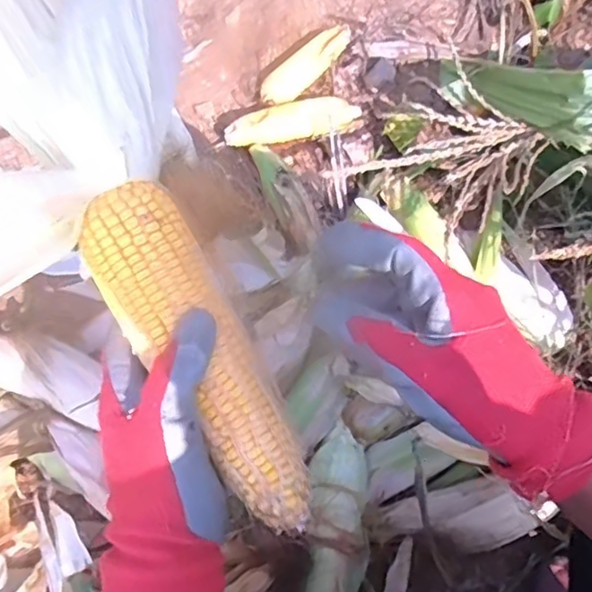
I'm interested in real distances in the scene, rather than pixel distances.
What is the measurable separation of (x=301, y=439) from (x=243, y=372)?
38.9 cm

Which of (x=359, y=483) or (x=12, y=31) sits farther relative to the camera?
(x=359, y=483)

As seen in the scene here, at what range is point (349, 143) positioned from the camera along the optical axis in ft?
3.100

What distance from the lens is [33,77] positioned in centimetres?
30.4

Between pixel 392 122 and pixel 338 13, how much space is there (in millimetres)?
320

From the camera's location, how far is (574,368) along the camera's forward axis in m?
0.750

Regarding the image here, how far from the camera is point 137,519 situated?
282mm

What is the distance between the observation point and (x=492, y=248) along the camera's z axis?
79.3cm

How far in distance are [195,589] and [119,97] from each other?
0.842ft

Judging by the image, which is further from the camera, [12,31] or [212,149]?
[212,149]

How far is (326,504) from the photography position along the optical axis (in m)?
0.637

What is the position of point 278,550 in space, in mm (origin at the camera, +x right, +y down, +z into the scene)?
(-18, 258, 596)

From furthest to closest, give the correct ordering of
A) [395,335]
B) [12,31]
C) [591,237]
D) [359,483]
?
[591,237], [359,483], [12,31], [395,335]

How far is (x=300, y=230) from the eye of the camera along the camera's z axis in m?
0.840

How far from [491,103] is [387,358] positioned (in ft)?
2.016

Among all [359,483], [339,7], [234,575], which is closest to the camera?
[234,575]

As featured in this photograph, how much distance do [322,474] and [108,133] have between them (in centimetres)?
46.3

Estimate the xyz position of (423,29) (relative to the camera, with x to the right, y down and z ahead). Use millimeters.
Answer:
(234, -489, 1080)

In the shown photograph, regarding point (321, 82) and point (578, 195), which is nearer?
point (578, 195)

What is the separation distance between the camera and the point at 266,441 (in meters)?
0.312

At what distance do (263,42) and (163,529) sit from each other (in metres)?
0.919

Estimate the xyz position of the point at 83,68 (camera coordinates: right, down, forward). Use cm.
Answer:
(-11.0, -11.8, 30.4)

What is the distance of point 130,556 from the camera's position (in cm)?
27.9
